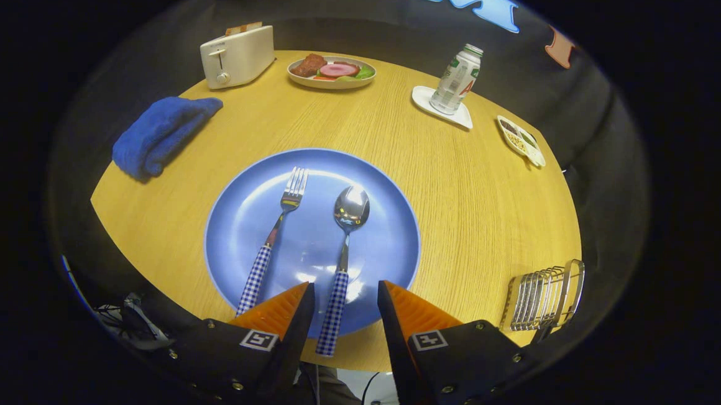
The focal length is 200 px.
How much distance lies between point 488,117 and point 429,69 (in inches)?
10.26

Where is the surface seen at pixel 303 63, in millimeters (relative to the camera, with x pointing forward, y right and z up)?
(341, -122, 360)

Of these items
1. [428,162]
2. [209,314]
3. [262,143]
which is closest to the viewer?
[209,314]

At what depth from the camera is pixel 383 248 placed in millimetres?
192

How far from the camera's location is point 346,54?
494 millimetres

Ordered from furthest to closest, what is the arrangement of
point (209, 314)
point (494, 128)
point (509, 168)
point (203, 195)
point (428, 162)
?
1. point (494, 128)
2. point (509, 168)
3. point (428, 162)
4. point (203, 195)
5. point (209, 314)

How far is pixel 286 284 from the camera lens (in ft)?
0.527

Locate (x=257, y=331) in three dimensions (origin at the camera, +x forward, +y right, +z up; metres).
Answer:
(0.065, -0.046, -0.067)

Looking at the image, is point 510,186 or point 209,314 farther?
point 510,186

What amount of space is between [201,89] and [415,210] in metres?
0.589

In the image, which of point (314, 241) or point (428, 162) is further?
point (428, 162)

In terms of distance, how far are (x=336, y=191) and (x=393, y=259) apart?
9.9 cm

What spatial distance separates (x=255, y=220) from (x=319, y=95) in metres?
0.284

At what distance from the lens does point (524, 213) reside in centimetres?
26.7

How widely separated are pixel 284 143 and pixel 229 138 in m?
0.092

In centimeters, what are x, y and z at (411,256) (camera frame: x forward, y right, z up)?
(18.0, 4.8, -5.8)

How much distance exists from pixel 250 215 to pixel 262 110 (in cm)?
22.1

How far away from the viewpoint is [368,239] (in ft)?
0.643

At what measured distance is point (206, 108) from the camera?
0.752 feet

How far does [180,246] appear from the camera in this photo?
0.503ft

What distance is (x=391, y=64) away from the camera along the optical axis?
1.603 feet

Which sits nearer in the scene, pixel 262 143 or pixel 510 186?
pixel 262 143

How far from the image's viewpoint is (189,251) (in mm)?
154
